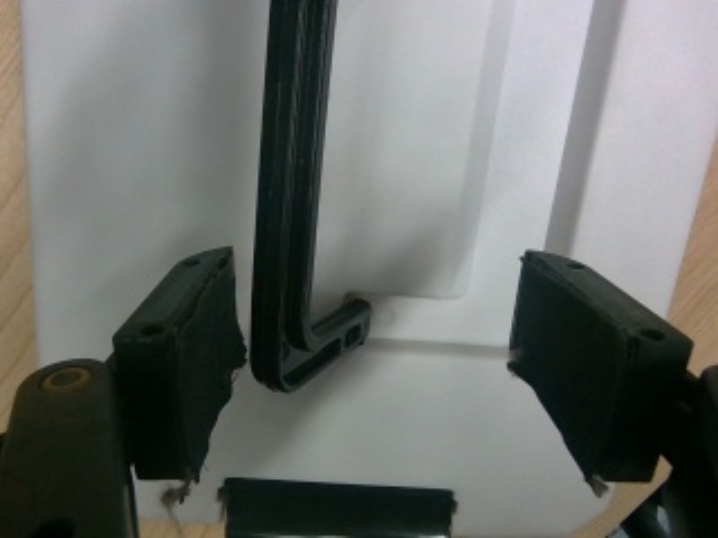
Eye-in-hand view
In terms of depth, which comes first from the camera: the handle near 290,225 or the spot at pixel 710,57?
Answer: The handle near 290,225
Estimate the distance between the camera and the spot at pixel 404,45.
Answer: Around 13.4 cm
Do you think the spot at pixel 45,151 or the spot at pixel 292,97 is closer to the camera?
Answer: The spot at pixel 292,97
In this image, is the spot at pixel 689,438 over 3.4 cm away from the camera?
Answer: Yes
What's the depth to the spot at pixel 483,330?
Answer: Around 15.5 cm
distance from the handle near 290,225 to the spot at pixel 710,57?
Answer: Around 13.1 cm
